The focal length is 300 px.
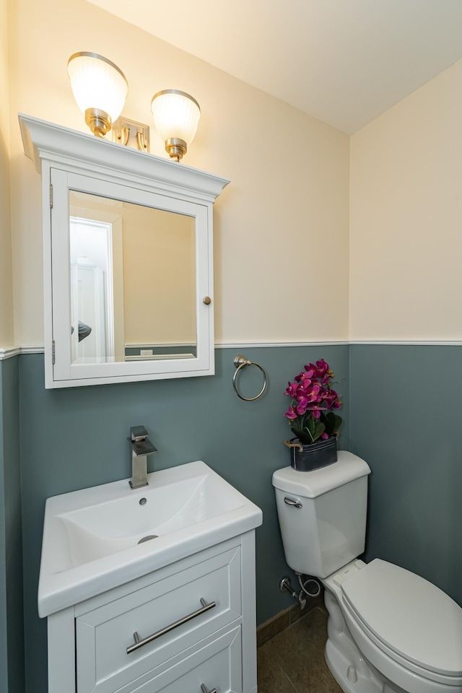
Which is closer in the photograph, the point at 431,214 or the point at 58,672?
the point at 58,672

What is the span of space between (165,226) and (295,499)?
3.87ft

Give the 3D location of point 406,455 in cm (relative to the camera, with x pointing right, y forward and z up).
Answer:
(82, 142, -51)

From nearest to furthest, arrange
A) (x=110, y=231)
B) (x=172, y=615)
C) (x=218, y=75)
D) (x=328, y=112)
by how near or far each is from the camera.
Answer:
(x=172, y=615) < (x=110, y=231) < (x=218, y=75) < (x=328, y=112)

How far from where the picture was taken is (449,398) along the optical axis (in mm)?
1270

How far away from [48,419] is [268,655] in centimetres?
138

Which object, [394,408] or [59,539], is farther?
[394,408]

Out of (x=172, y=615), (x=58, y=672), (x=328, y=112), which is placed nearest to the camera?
(x=58, y=672)

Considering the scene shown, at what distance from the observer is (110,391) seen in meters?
1.03

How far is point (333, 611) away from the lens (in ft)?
4.25

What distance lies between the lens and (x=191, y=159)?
1185 millimetres

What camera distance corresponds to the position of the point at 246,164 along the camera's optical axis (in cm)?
131

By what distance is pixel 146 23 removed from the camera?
1.06 meters

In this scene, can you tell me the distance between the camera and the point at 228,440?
128cm

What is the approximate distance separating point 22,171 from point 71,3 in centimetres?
59

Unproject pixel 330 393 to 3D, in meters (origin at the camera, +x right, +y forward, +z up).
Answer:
(0.45, 1.36, -0.21)

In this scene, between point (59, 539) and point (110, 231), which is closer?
point (59, 539)

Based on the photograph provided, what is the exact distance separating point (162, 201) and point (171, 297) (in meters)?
0.33

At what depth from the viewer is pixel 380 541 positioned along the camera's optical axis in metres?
1.51

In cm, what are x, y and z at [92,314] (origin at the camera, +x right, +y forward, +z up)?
(-44, 96, 10)

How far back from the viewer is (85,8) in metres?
0.99

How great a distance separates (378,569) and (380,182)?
1768 millimetres

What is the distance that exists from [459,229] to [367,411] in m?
0.92
